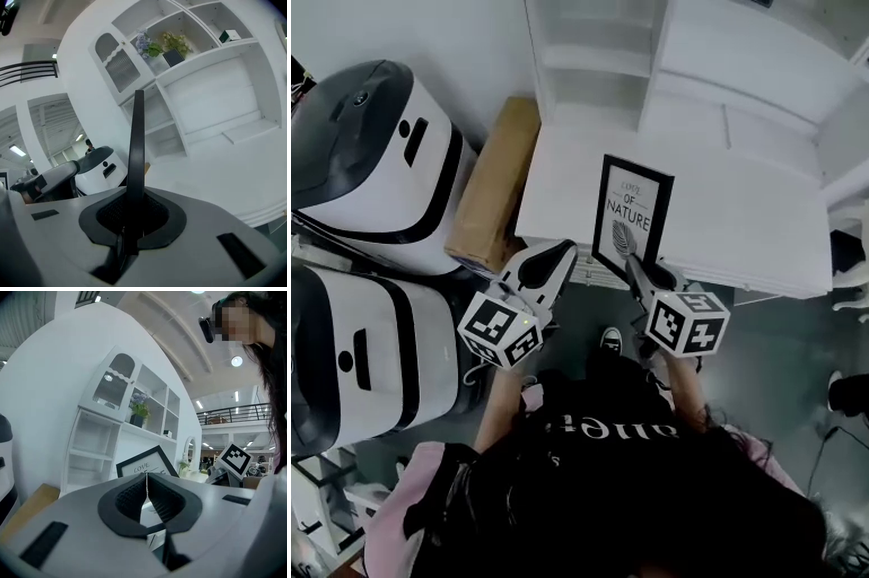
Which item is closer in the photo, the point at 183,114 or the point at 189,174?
the point at 189,174

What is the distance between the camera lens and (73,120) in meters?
2.582

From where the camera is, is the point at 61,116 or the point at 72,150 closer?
the point at 61,116

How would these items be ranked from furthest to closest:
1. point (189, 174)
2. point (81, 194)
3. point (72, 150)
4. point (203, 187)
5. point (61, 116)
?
point (72, 150), point (61, 116), point (81, 194), point (189, 174), point (203, 187)

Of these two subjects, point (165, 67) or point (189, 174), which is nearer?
point (189, 174)

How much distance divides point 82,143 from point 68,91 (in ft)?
16.304

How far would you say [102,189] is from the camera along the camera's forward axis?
0.634m

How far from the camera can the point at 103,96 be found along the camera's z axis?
0.885 metres

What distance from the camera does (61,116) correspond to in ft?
6.188

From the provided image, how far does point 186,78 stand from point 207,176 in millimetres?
646

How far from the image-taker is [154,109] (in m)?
0.696

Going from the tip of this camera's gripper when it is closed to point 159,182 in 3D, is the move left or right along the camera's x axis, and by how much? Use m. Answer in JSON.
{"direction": "right", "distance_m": 0.107}

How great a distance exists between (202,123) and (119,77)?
26.85 inches

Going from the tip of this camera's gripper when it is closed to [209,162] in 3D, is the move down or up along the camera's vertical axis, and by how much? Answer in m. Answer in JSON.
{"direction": "down", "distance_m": 0.047}

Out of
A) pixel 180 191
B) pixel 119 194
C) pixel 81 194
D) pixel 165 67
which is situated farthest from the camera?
pixel 81 194

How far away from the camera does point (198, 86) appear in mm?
492

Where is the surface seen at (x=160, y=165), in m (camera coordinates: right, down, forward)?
(0.126, 0.158, 0.607)

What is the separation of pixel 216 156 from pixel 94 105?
4.452 feet

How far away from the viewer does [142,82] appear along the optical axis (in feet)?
1.374

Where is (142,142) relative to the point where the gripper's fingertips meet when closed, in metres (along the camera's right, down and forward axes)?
(0.012, -0.054, -0.005)

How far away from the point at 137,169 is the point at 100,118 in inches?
46.40

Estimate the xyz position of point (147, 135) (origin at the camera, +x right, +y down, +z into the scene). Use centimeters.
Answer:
(3.0, -6.7, 69.9)

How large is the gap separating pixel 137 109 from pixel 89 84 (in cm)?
130.3

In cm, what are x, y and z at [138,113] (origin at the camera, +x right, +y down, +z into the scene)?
(-0.7, -4.4, 11.7)

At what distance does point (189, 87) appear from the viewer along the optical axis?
52.3 cm

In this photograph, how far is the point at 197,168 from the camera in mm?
393

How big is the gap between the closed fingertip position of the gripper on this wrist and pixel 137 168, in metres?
0.030
